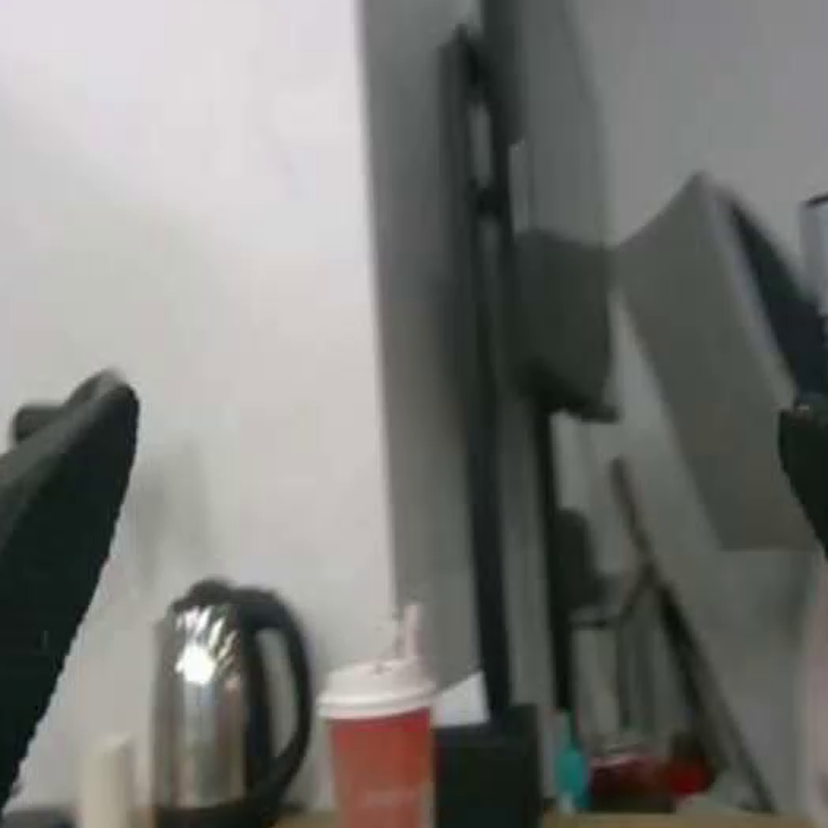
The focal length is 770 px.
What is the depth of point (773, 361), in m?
1.711
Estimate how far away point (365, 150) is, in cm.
102.3
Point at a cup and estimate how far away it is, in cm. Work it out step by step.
Position in the image: (378, 705)
Edges: (335, 787), (432, 787)
Size in pixels = 432 − 335 = 97 px
Physical size ≈ 6.9 cm
Distance from the camera = focal length × physical size / size in pixels = 770 × 6.9 / 97 = 54.8 cm
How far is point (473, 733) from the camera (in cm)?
86.8
